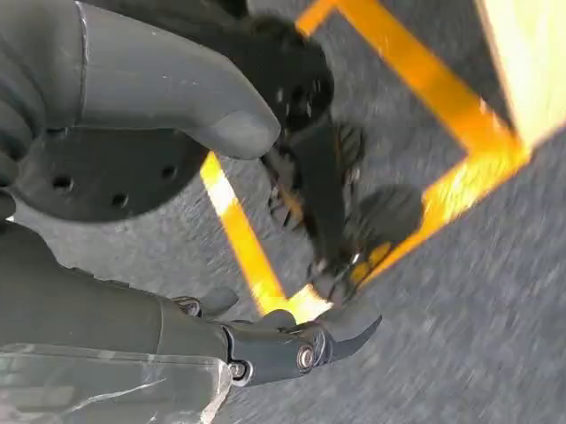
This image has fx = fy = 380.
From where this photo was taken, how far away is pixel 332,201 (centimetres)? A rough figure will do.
44
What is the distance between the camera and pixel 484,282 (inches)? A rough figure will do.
21
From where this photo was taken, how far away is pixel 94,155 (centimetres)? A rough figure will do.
19
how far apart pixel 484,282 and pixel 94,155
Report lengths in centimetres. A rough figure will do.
51
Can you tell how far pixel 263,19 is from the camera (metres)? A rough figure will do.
0.29
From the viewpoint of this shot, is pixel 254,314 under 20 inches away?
No.
